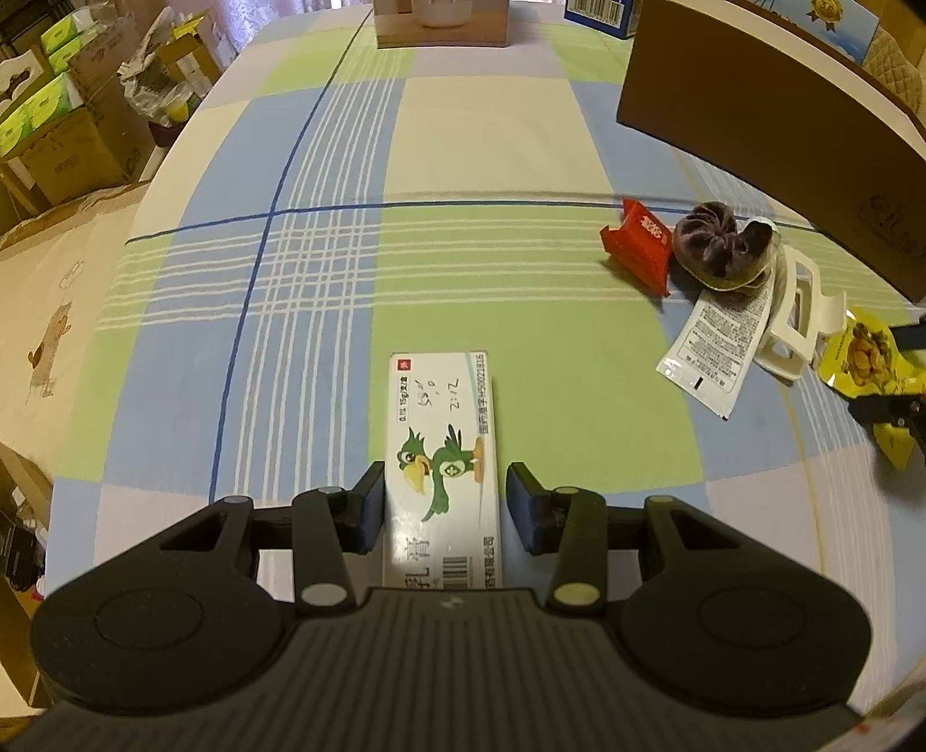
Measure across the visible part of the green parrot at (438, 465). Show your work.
Actual size ~ 2.8 cm
Opposite edges: (406, 479), (482, 447)
Apparent size = sqrt((482 - 406)**2 + (479 - 447)**2) = 82 px
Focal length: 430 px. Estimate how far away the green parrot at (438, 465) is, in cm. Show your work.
Distance = focal length * actual size / apparent size = 430 * 2.8 / 82 = 14.7 cm
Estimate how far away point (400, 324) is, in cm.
20.6
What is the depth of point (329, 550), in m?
0.073
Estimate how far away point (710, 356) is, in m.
0.188
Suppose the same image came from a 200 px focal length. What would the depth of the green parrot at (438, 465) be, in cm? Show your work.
Distance = focal length * actual size / apparent size = 200 * 2.8 / 82 = 6.8 cm
